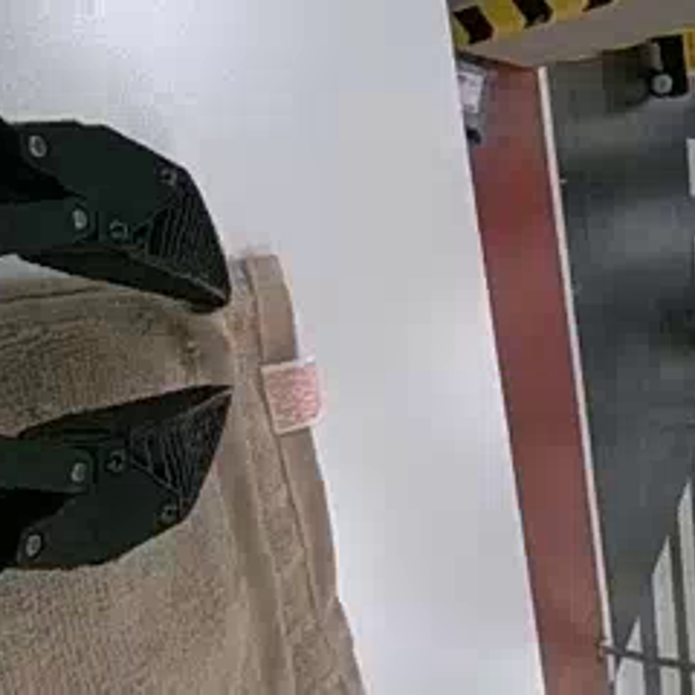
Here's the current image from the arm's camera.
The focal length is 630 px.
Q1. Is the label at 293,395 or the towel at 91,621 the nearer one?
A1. the towel

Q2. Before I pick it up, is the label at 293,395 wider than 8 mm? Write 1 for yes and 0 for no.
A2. 1

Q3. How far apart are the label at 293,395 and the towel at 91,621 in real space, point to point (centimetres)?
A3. ~9.8 cm

